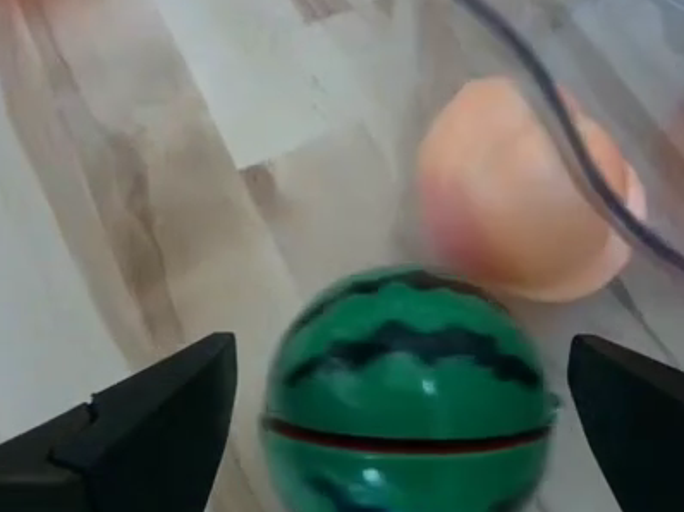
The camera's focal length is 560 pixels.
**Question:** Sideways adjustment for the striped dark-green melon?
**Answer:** 0.2 cm left

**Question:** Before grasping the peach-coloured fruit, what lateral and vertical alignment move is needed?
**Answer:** 2.8 cm right; 2.8 cm up

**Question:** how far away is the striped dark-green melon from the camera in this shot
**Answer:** 9.6 cm

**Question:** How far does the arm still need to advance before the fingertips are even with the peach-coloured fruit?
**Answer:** 2.9 cm

